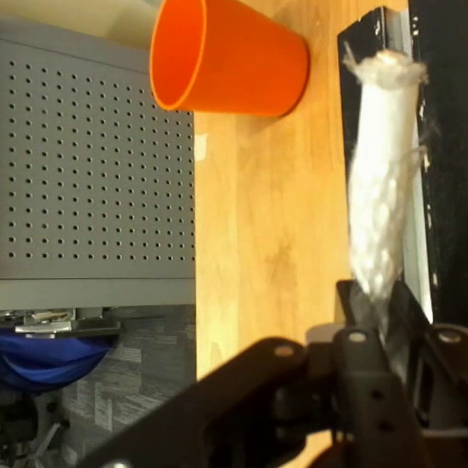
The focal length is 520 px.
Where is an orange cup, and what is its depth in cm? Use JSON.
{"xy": [229, 61], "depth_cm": 29.9}
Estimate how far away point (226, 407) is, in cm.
9.9
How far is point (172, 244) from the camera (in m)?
1.038
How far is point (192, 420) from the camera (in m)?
0.096
